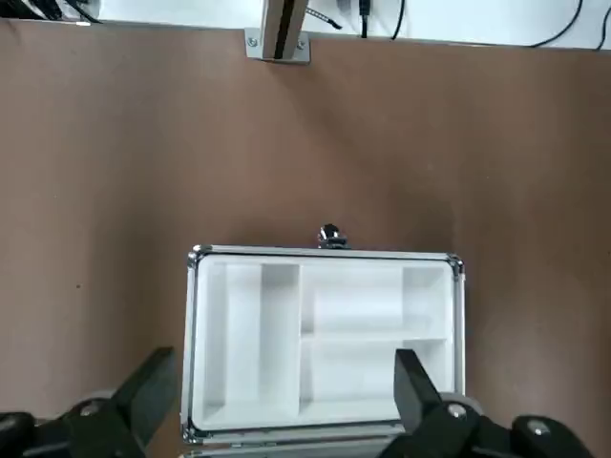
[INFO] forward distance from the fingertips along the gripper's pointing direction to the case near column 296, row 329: 18.1 cm
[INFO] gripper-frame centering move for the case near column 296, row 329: 0.5 cm to the left and 6.1 cm down
